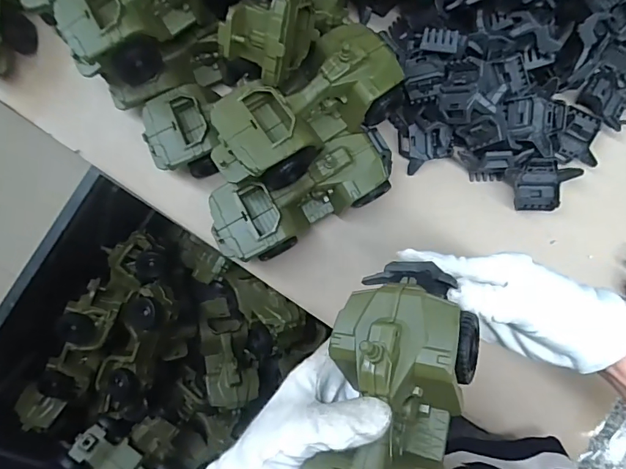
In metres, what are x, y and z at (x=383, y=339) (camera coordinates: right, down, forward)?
(0.041, 0.061, 0.261)

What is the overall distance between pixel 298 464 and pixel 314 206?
26.8 centimetres

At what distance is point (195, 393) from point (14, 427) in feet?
0.863

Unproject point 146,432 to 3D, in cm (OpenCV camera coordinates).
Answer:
(-25.7, 30.6, 69.4)

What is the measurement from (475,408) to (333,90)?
341 mm

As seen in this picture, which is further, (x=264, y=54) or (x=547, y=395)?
(x=547, y=395)

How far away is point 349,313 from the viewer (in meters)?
0.296

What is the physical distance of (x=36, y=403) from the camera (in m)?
0.666

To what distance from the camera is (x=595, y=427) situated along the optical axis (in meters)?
0.437

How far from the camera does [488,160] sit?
17.17 inches

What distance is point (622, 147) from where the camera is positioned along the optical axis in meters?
0.460

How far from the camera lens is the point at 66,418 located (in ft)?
2.287

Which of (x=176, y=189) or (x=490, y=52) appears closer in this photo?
(x=490, y=52)

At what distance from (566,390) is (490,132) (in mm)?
266

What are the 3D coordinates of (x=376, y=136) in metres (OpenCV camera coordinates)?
(0.063, -0.096, 0.442)

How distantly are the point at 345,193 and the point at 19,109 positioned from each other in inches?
16.69

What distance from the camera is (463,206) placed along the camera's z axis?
48.2cm

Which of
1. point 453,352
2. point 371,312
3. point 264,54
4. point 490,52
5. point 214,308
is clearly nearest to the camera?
point 453,352

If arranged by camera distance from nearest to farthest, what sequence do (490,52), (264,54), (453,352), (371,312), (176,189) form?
(453,352)
(371,312)
(264,54)
(490,52)
(176,189)

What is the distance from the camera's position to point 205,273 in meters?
0.732

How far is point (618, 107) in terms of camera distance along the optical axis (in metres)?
0.465

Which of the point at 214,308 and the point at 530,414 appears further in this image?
the point at 214,308

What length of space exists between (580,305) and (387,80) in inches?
9.30
